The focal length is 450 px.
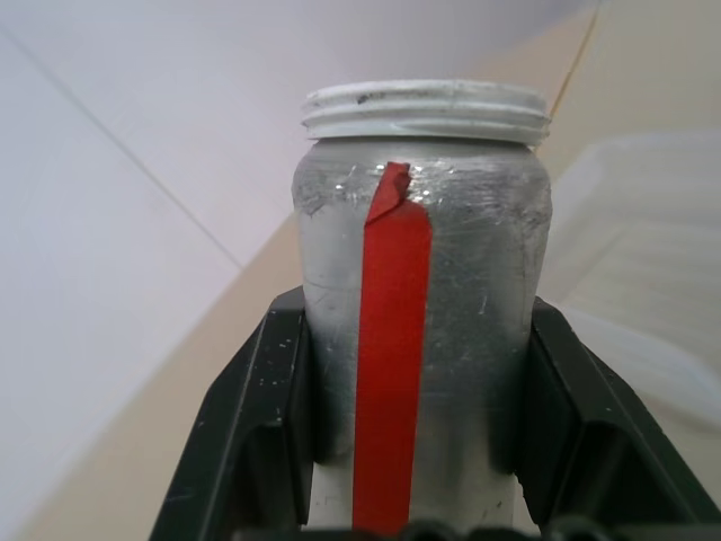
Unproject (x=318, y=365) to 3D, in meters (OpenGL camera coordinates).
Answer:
(-0.007, -0.015, -0.072)

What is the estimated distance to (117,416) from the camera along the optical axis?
48.0cm

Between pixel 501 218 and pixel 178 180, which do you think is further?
pixel 178 180

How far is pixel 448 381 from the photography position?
65mm

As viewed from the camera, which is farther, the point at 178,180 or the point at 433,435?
the point at 178,180

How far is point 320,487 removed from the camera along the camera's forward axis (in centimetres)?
7.4

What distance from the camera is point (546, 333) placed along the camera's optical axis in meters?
0.068

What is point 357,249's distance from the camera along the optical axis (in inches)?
2.45

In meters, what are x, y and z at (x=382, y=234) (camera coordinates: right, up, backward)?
(0.003, 0.005, -0.060)

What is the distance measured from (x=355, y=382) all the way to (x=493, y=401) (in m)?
0.021

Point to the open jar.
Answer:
[419,283]

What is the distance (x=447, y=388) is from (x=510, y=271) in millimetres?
19

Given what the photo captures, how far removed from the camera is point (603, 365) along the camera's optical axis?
0.064m

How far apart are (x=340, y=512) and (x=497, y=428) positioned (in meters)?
0.030

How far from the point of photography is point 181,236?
0.556 meters

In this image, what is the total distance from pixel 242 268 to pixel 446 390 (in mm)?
572

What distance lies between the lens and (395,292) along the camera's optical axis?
61 mm
